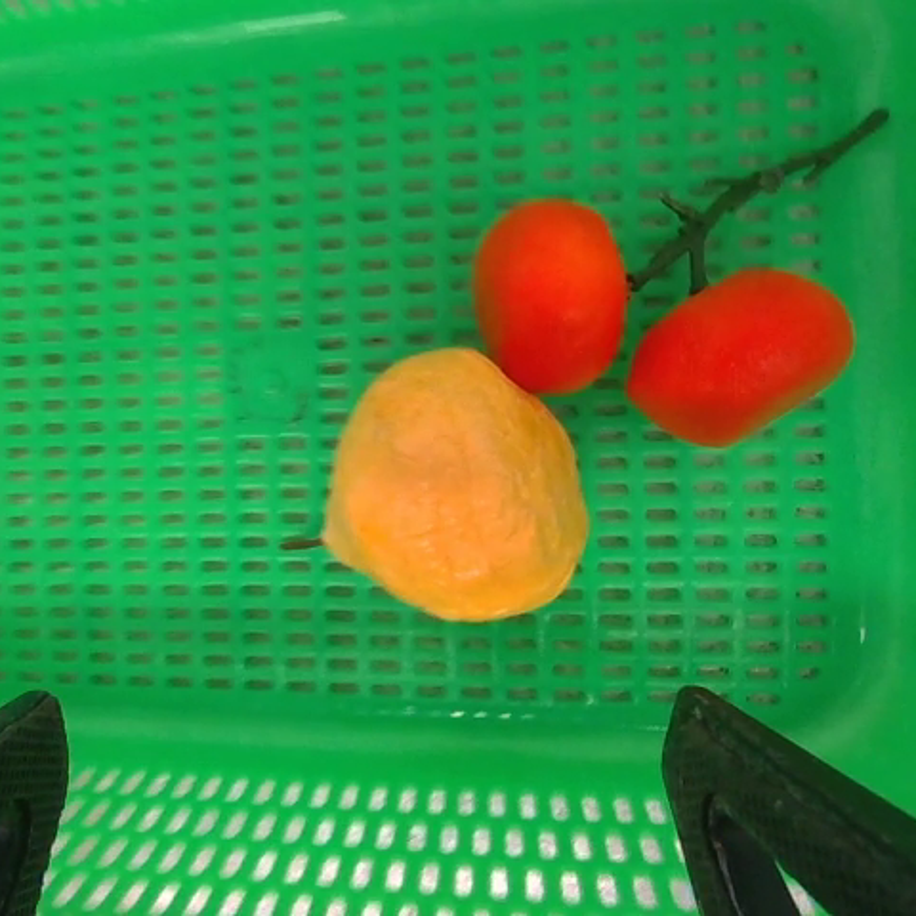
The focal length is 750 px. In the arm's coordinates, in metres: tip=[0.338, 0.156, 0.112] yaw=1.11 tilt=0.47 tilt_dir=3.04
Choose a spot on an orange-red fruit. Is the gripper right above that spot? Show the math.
Orange-red fruit: pixel (764, 338)
Where the gripper would land: (414, 625)
Offset right in the picture ≈ 0.070 m
Offset up in the picture ≈ 0.057 m
Picture right, in the arm's axes = (cos(yaw), sin(yaw)) = (cos(1.11), sin(1.11)) = (0.445, 0.896)
Picture up, in the arm's axes = (-sin(yaw), cos(yaw)) = (-0.896, 0.445)
Move = offset right · picture right + offset up · picture up = 0.070 · (0.445, 0.896) + 0.057 · (-0.896, 0.445) = (-0.020, 0.088) m
New position = tip + move = (0.338, 0.156) + (-0.020, 0.088) = (0.318, 0.244) m
Length of the move = √((-0.020)² + 0.088²) = 0.090 m
Lined up (within 0.02 m)? 0.090 ≥ 0.02, so no
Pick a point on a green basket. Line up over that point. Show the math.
Green basket: pixel (81, 262)
Where the gripper would land: (414, 625)
Offset right in the picture ≈ -0.099 m
Offset up in the picture ≈ 0.090 m
Picture right, in the arm's axes = (cos(yaw), sin(yaw)) = (cos(1.11), sin(1.11)) = (0.445, 0.896)
Picture up, in the arm's axes = (-sin(yaw), cos(yaw)) = (-0.896, 0.445)
Move = offset right · picture right + offset up · picture up = -0.099 · (0.445, 0.896) + 0.090 · (-0.896, 0.445) = (-0.125, -0.049) m
New position = tip + move = (0.338, 0.156) + (-0.125, -0.049) = (0.213, 0.107) m
Length of the move = √((-0.125)² + (-0.049)²) = 0.134 m
Lined up to begin with (within 0.02 m)? 0.134 ≥ 0.02, so no
